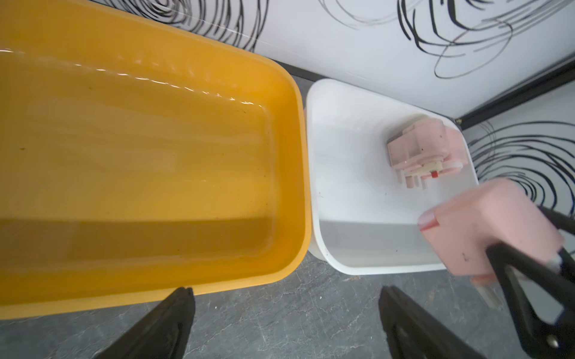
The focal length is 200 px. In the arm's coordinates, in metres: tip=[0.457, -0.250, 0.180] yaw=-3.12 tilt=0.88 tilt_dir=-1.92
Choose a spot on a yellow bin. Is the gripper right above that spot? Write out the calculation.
Yellow bin: pixel (154, 176)
Spot straight below the gripper: (242, 276)
Error right in the picture ≈ -0.095 m
Error up in the picture ≈ 0.100 m
Picture right, in the arm's axes = (cos(yaw), sin(yaw)) = (cos(-3.12), sin(-3.12)) = (-1.000, -0.022)
Picture up, in the arm's axes = (-sin(yaw), cos(yaw)) = (0.022, -1.000)
Move = error right × picture right + error up × picture up = -0.095 × (-1.000, -0.022) + 0.100 × (0.022, -1.000) = (0.097, -0.098) m
Goal = tip + move = (0.457, -0.250) + (0.097, -0.098) = (0.554, -0.348) m
Length of the move = √(0.097² + (-0.098)²) = 0.138 m
Lined up (within 0.02 m)? 0.138 ≥ 0.02, so no
